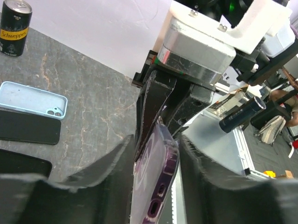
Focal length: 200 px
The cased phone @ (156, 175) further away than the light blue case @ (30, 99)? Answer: no
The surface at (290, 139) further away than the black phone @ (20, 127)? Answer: yes
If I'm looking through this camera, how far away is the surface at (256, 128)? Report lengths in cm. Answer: 318.3 cm
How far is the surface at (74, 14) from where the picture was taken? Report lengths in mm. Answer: 675 mm
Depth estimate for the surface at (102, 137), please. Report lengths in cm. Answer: 57.4 cm
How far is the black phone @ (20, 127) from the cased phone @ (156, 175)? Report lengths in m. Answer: 0.451 m
